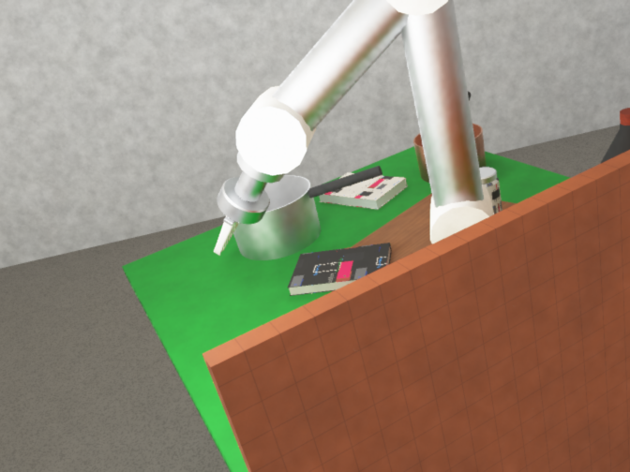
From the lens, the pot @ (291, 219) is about 1.42m away.
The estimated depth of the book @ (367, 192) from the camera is 1.59m.
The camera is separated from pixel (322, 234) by 1.50m.
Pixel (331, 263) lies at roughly 1.33m from the camera.
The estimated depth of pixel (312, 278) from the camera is 1.29m.
